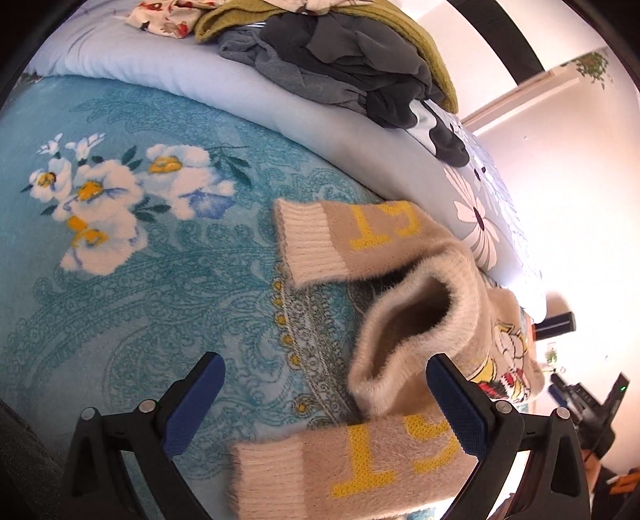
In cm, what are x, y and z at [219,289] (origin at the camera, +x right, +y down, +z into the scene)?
(-7.6, 0.6, 16.7)

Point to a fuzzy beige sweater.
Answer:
(416, 320)

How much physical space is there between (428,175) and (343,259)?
0.738ft

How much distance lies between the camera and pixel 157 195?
155mm

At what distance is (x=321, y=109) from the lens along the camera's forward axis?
0.751 ft

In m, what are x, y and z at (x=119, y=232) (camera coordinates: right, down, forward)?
(-0.152, -0.036, 0.133)

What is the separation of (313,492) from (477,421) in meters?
0.14

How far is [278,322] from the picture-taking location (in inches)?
7.28

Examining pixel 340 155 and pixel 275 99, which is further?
pixel 340 155

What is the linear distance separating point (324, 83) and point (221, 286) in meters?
0.23

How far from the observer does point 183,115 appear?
0.596ft

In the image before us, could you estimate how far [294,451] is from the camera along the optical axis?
0.15 m

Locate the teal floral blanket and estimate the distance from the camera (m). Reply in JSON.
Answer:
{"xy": [140, 280], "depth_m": 0.136}

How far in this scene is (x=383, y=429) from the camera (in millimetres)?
165

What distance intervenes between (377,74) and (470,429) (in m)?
0.34

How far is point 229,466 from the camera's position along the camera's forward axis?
0.13 meters

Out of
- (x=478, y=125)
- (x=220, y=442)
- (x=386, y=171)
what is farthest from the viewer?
(x=478, y=125)

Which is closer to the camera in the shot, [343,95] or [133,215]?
[133,215]

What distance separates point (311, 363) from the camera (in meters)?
0.19

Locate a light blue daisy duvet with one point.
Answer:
(200, 80)
